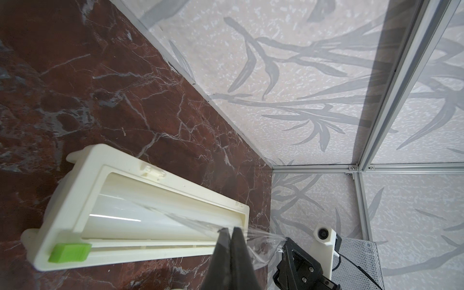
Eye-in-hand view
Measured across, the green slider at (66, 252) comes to 13 mm.
